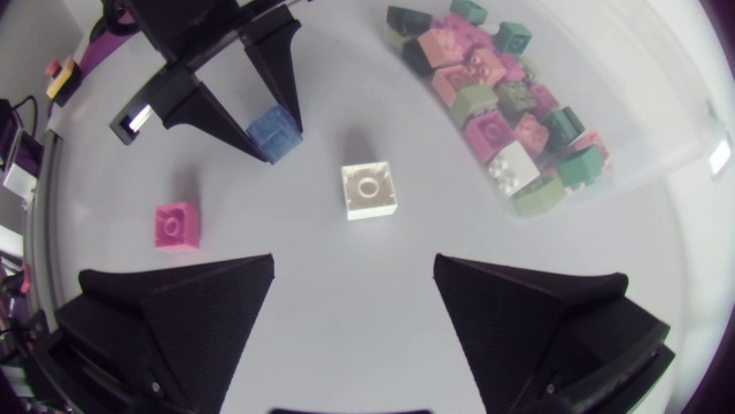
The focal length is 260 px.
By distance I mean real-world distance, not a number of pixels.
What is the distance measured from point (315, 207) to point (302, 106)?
92 millimetres

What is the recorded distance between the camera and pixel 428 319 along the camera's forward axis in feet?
0.519

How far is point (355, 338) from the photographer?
15.2cm

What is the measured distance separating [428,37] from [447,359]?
0.251 m

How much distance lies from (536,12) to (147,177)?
0.688 m

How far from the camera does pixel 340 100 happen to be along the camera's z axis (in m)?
0.216

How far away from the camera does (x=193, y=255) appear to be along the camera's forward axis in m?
0.165

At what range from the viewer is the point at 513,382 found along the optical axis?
48mm

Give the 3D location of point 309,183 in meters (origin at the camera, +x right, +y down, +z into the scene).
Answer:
(-0.035, -0.008, 0.189)

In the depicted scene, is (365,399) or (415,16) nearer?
(365,399)

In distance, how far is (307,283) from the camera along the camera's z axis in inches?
6.46

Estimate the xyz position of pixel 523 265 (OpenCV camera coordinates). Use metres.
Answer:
(0.132, 0.056, 0.172)

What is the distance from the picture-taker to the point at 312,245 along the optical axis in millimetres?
173

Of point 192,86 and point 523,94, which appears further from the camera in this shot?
point 523,94

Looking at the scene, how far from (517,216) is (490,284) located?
141 mm

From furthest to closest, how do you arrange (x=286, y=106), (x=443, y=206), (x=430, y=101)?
(x=430, y=101) > (x=443, y=206) > (x=286, y=106)

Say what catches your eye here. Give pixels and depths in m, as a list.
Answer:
- blue brick (273, 136): 0.171 m
- white brick (370, 189): 0.167 m

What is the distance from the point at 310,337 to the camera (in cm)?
15.1
